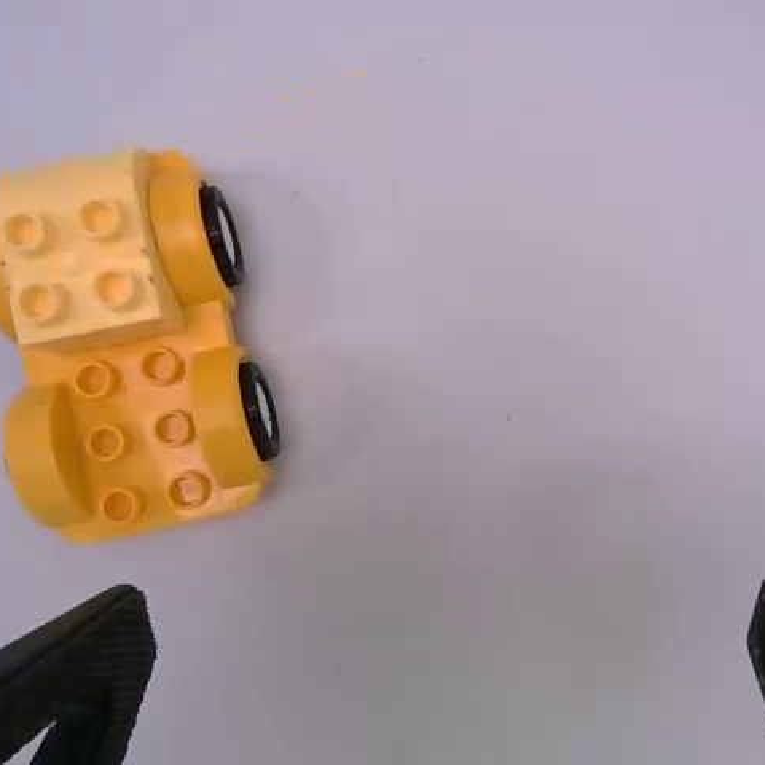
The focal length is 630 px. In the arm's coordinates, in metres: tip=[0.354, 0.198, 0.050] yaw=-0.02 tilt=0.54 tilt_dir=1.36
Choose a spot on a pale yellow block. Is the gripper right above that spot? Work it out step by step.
Pale yellow block: pixel (80, 249)
Spot straight below the gripper: (416, 534)
Error right in the image ≈ -0.077 m
Error up in the image ≈ 0.070 m
Image right, in the arm's axes = (cos(yaw), sin(yaw)) = (cos(-0.02), sin(-0.02)) = (1.000, -0.020)
Image up, in the arm's axes = (-sin(yaw), cos(yaw)) = (0.020, 1.000)
Move = error right × image right + error up × image up = -0.077 × (1.000, -0.020) + 0.070 × (0.020, 1.000) = (-0.076, 0.072) m
Target = tip + move = (0.354, 0.198) + (-0.076, 0.072) = (0.278, 0.270) m
Length of the move = √((-0.076)² + 0.072²) = 0.105 m
Lined up (within 0.02 m)? 0.105 ≥ 0.02, so no
